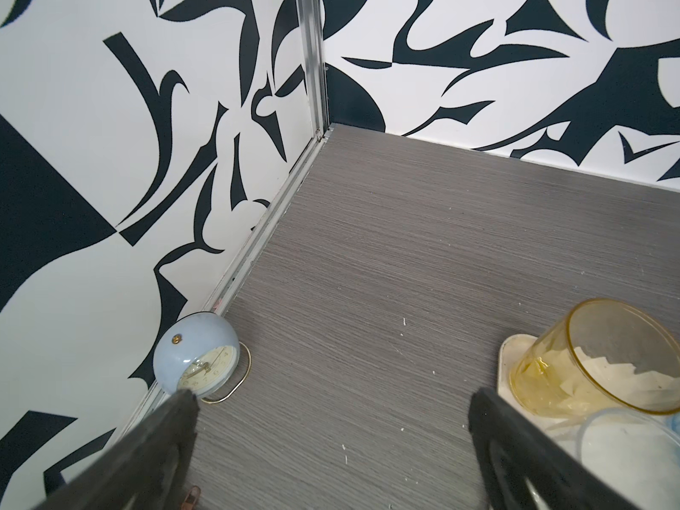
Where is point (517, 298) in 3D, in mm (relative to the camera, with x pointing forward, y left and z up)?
(406, -242, -55)

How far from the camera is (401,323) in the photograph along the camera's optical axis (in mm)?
390

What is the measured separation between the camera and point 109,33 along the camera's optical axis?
0.749 ft

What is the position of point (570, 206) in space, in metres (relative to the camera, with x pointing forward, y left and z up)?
(0.494, -0.384, 0.077)

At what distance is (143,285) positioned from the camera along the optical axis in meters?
0.344

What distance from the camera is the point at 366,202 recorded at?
1.666ft

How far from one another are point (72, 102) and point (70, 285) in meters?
0.156

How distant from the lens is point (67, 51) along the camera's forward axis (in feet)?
0.673

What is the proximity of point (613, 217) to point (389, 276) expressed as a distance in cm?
38.0

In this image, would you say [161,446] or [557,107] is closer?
[161,446]

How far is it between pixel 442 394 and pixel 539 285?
0.679ft

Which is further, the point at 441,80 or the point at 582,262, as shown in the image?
the point at 441,80

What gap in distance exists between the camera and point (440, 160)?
0.563m

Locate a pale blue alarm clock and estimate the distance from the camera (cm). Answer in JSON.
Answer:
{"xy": [198, 360], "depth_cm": 29.2}

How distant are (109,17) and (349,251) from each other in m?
0.359

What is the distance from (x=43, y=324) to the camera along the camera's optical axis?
0.250 m

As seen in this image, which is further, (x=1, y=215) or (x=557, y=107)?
(x=557, y=107)

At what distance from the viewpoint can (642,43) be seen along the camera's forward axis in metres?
0.403
